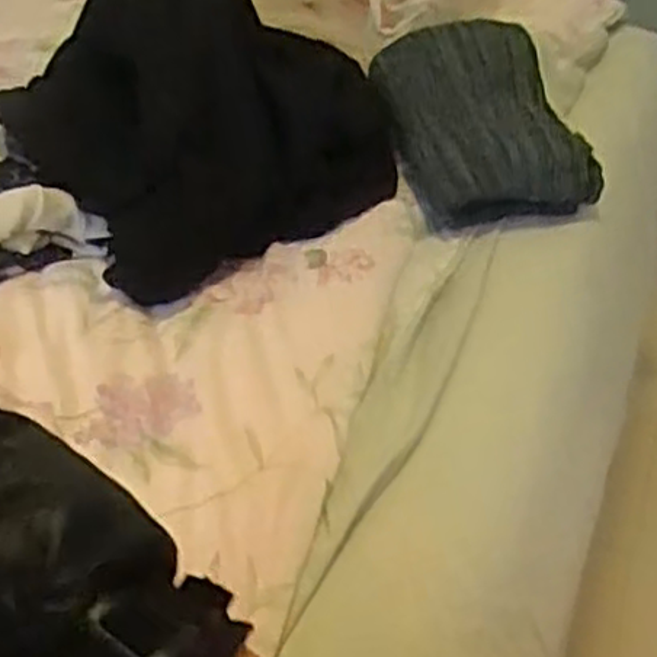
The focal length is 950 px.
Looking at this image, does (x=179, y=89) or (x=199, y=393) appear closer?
(x=199, y=393)

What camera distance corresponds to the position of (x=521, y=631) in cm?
58.0

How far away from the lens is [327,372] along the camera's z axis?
0.666m

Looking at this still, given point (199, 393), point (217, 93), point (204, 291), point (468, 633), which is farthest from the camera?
point (217, 93)

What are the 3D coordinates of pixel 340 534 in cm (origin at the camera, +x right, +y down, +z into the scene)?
(0.7, 12.7, 58.1)

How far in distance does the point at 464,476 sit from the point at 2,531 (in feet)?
1.189

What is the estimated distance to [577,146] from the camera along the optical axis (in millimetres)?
891

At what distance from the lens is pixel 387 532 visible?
586mm

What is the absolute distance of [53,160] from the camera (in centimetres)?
81.3

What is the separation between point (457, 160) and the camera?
2.768ft

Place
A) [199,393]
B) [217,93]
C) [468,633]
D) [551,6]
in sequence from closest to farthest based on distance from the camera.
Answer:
[468,633] < [199,393] < [217,93] < [551,6]

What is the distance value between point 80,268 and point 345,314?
0.215 metres

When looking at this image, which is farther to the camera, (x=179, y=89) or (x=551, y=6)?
(x=551, y=6)

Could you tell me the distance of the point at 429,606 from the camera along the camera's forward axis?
556mm

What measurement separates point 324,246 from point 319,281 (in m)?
0.042

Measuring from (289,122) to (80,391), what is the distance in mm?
304

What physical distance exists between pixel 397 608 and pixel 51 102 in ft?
1.723

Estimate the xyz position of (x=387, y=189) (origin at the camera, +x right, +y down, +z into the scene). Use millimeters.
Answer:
(51, -119, 834)

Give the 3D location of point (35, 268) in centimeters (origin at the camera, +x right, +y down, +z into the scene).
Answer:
(-22.8, -4.6, 77.1)

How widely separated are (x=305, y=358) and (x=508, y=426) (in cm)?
15.1

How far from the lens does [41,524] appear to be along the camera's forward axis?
1.091ft

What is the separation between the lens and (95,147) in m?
0.810
